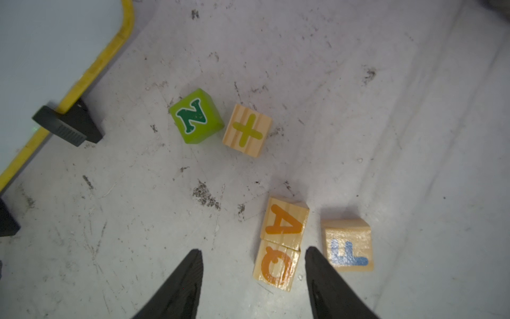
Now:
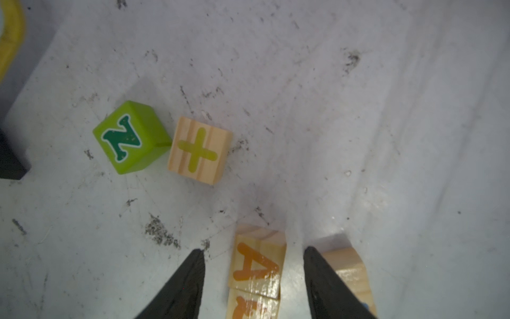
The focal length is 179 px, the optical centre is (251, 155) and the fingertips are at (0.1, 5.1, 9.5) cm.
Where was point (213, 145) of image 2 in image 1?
[260, 127]
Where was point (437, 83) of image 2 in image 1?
[433, 98]
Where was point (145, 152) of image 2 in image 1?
[208, 128]
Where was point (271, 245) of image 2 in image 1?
[297, 208]
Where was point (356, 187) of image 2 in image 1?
[365, 171]
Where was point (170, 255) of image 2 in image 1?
[211, 214]
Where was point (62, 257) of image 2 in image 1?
[120, 209]
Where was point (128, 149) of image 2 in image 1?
[196, 124]
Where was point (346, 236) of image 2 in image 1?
[355, 210]
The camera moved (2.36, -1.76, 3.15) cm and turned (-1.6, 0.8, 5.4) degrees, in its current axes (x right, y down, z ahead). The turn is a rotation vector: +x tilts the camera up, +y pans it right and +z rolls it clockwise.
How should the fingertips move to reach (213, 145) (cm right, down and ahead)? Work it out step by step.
Same point in image 1: (260, 127)
Lens distortion: small
With the camera's turn undone = (260, 127) rotated by (1.6, -0.8, -5.4) degrees = (255, 121)
Disparity in x = 255 - 213 = 42 px
Pixels from centre = 255 - 251 = 4 px
Depth = (focal length * move right - pixels from centre * move ahead) / disparity = (179 * 2.36 - 4 * 3.15) / 42 = (422.44 - 12.6) / 42 = 409.84 / 42 = 9.8 cm
Right of the camera = (x - centre x) * depth / focal length = (213 - 251) * 9.8 / 179 = -2.1 cm
Down from the camera = (y - centre y) * depth / focal length = (145 - 155) * 9.8 / 179 = -0.5 cm
Offset = (right, down, depth) - fingertips = (-2.1, -0.5, 9.8) - (0.1, 5.1, 9.5) = (-2.2, -5.6, 0.3) cm
If I closed now, would that point be between the fingertips? no
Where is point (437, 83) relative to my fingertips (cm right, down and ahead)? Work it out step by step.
Same point in image 1: (433, 98)
Lens distortion: small
With the camera's turn undone = (433, 98) rotated by (1.6, -0.8, -5.4) degrees = (424, 76)
Disparity in x = 424 - 437 = -13 px
Pixels from centre = 424 - 251 = 173 px
Depth = (focal length * move right - pixels from centre * move ahead) / disparity = (179 * 2.36 - 173 * 3.15) / (-13) = (422.44 - 544.95) / (-13) = -122.51 / (-13) = 9.4 cm
Right of the camera: about 9.7 cm
Down from the camera: about -3.5 cm
Offset = (right, down, depth) - fingertips = (9.7, -3.5, 9.4) - (0.1, 5.1, 9.5) = (9.6, -8.6, -0.1) cm
If I closed now, would that point be between the fingertips? no
